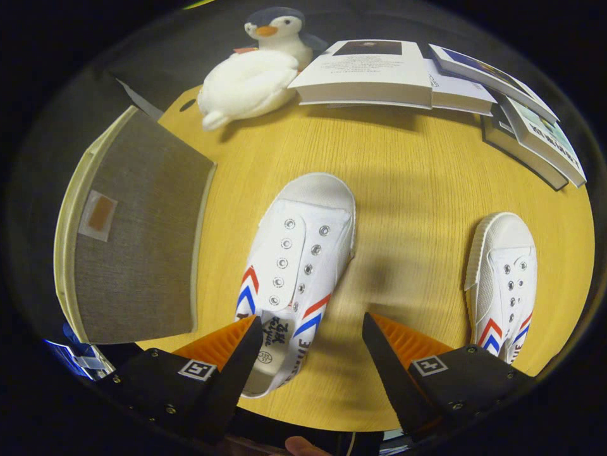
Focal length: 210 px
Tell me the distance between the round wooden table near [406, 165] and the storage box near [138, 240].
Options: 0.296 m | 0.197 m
0.296 m
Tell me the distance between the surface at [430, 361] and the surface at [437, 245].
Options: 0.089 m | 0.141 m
0.141 m
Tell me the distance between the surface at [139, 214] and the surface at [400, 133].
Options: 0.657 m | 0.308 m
0.308 m
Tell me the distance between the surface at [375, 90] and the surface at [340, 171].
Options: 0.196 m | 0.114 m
0.114 m
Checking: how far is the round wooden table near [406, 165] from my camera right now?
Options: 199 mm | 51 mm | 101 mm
199 mm
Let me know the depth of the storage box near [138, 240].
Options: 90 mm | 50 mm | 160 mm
160 mm
